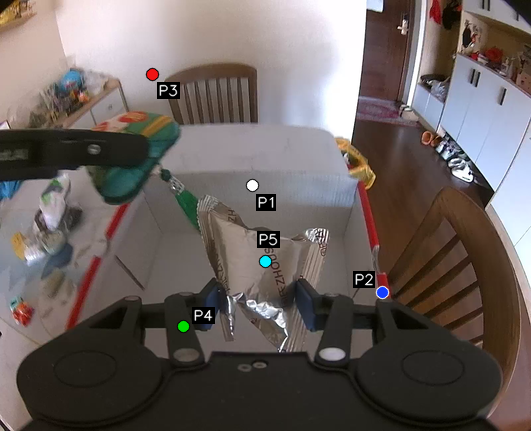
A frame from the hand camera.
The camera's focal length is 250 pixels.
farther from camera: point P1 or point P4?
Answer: point P1
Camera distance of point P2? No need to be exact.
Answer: about 178 mm
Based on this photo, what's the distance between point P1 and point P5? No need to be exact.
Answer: about 173 mm
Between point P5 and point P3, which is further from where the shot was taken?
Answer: point P3
